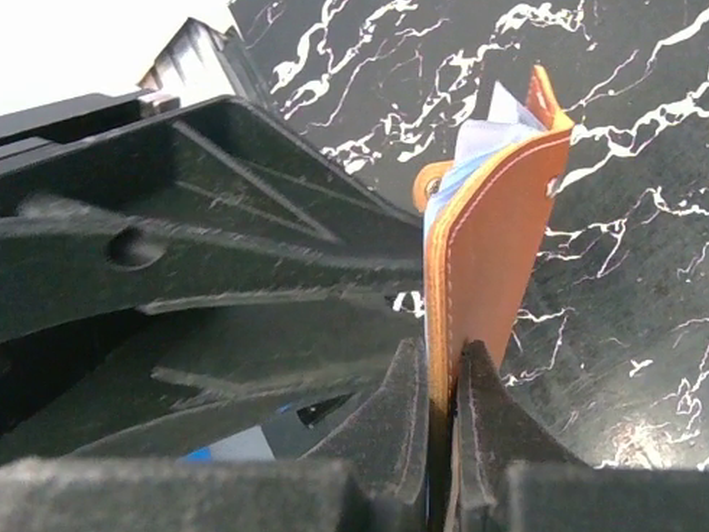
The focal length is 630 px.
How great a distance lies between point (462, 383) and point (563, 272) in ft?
1.040

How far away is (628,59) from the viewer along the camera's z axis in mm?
395

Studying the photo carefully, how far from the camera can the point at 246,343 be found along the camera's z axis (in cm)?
16.4

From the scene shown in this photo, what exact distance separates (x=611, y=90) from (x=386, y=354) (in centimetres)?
31.9

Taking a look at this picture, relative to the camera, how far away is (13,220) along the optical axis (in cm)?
11.2

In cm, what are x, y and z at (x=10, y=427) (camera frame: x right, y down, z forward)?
(-7.1, 3.4, 14.3)

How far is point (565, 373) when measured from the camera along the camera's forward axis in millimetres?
393

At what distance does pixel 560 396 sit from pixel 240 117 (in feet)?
0.993

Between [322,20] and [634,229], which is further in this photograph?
[322,20]

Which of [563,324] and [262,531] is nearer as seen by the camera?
[262,531]

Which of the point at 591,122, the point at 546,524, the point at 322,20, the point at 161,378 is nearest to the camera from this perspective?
the point at 546,524

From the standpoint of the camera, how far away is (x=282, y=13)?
23.54 inches

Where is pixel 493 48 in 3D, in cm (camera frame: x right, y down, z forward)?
(10.4, -16.2, 45.8)

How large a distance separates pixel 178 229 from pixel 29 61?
59.9 centimetres

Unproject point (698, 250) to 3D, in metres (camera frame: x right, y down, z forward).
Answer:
(0.209, -0.009, 0.353)

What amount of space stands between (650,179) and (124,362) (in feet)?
1.099

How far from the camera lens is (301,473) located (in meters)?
0.035

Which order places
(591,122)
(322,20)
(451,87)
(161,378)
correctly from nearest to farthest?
1. (161,378)
2. (591,122)
3. (451,87)
4. (322,20)

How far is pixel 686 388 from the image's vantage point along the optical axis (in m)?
0.347

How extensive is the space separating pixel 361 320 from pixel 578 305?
262mm

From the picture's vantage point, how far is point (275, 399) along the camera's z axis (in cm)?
15.4

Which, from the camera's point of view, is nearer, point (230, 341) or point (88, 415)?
point (88, 415)

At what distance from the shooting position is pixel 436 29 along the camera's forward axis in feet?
1.610
